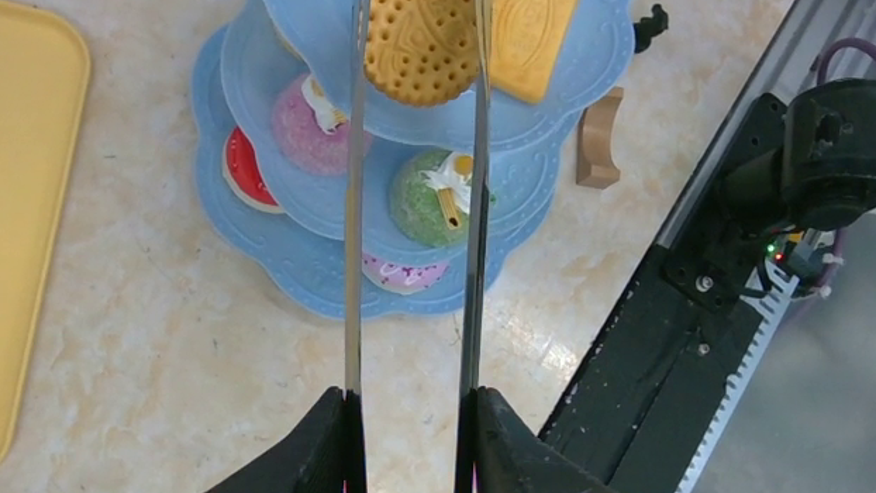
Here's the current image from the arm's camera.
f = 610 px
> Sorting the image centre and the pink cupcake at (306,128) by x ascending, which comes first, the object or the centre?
The object.
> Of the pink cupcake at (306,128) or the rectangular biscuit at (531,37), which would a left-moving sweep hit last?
The pink cupcake.
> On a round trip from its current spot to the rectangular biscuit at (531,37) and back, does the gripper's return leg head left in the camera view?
Yes.
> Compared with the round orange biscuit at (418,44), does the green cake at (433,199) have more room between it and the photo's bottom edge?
No.
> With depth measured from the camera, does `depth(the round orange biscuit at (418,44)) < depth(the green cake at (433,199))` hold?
Yes.
